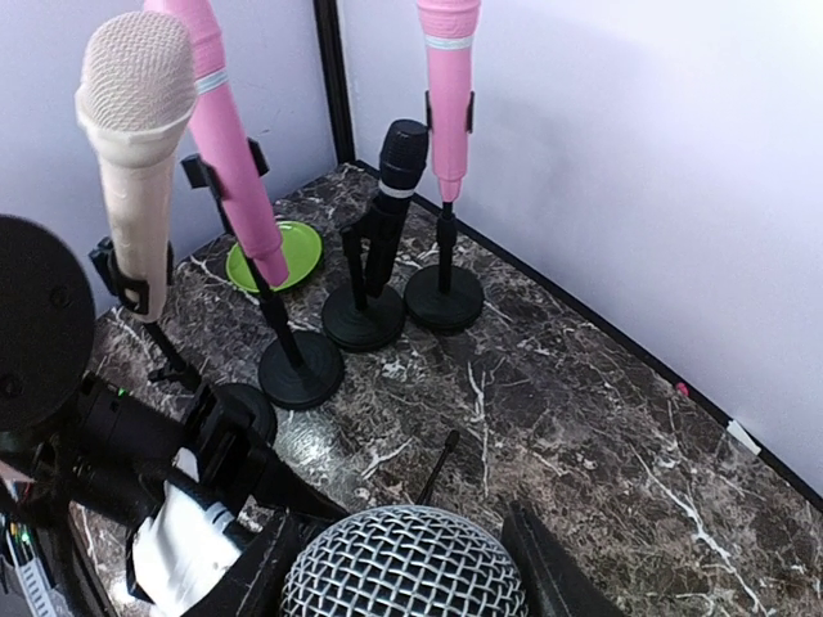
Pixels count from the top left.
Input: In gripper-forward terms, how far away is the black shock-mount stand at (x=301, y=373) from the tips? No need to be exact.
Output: About 37 centimeters
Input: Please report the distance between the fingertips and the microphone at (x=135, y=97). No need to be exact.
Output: About 16 centimeters
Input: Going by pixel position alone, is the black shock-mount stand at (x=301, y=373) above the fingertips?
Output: Yes
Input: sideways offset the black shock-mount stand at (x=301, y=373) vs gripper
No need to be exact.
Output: 12 centimeters to the left
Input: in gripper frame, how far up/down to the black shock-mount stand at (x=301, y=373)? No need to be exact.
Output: 21 centimeters down
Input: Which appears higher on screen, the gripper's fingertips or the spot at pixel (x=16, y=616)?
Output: The gripper's fingertips
